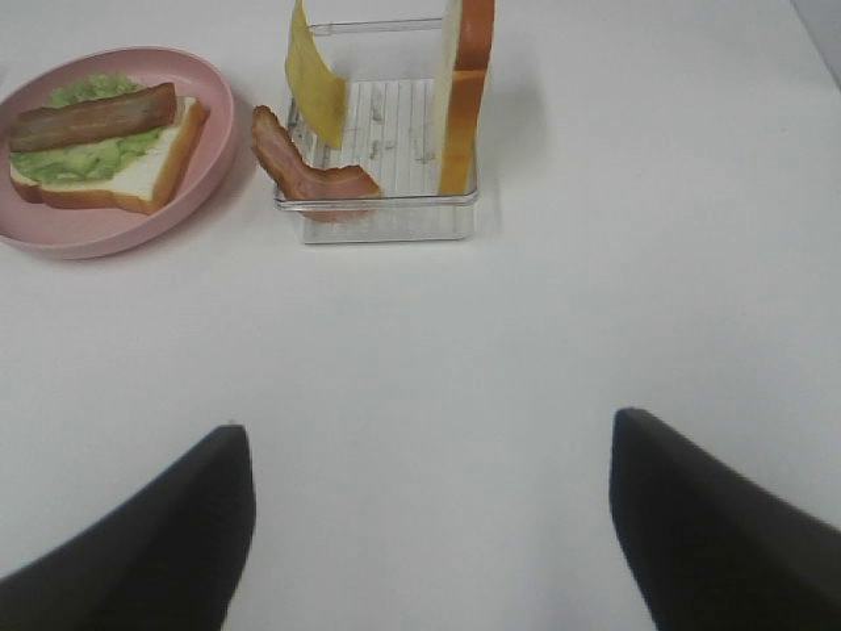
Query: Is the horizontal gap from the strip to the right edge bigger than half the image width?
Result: yes
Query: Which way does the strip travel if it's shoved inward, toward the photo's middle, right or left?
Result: right
